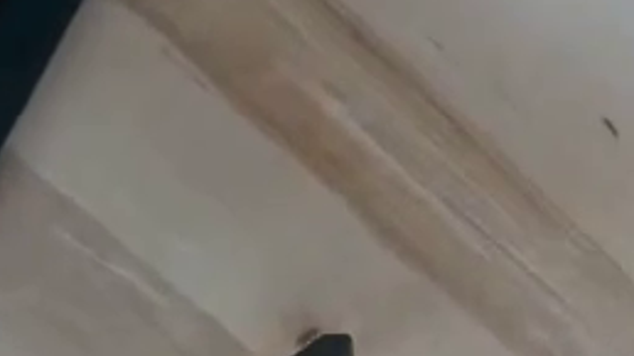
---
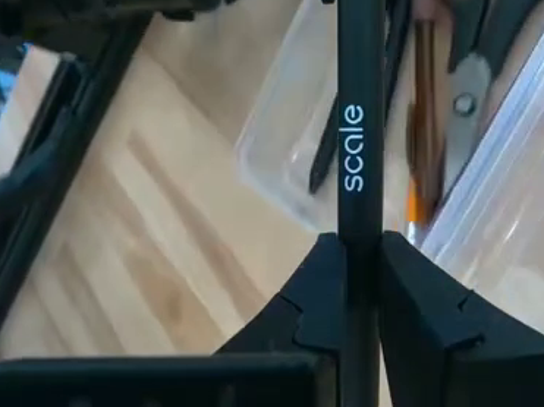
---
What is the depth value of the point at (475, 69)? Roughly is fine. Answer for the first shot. ~13 centimetres.
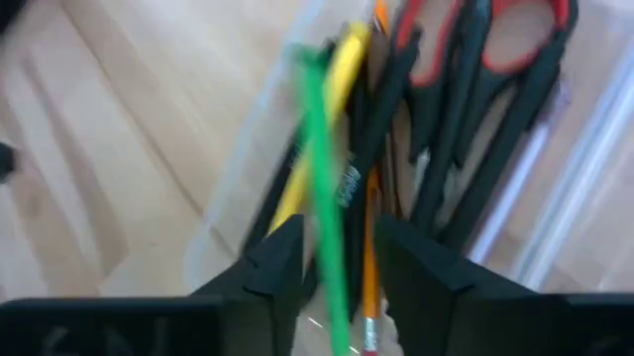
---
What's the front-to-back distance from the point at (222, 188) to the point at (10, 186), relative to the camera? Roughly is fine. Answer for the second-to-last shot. ~10 centimetres.
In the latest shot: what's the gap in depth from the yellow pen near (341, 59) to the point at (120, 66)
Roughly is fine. ~10 centimetres.
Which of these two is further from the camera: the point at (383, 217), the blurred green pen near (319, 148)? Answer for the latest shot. The blurred green pen near (319, 148).
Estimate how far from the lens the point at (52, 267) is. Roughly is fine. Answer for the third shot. ~25 centimetres.
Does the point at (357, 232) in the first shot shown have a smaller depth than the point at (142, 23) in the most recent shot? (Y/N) Y.
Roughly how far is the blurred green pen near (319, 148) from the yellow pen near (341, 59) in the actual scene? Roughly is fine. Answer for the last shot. ~4 centimetres.
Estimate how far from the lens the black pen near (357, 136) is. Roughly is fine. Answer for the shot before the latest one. ~10 centimetres.
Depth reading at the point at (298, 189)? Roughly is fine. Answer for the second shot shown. ~29 centimetres.
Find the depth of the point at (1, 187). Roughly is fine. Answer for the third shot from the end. ~14 centimetres.
